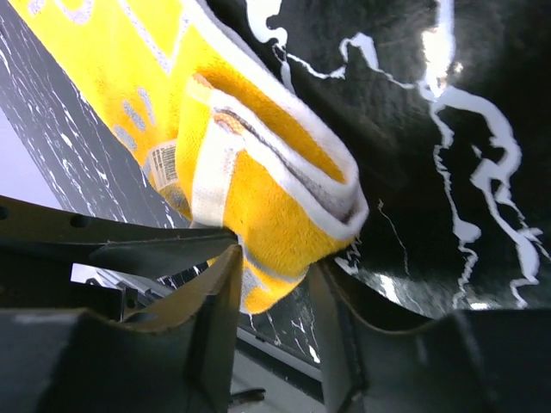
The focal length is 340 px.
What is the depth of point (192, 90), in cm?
12.6
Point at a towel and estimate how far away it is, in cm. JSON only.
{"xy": [239, 157], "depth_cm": 12.5}
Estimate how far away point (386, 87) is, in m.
0.09
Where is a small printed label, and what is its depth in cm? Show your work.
Pixel: (161, 157)
Edges: (160, 144), (171, 183)
Size in pixels = sqrt((171 - 160)^2 + (183 - 144)^2) = 41 px
Physical size ≈ 2.2 cm
Distance = focal length * physical size / size in pixels = 340 * 2.2 / 41 = 18.2 cm
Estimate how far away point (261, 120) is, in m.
0.12
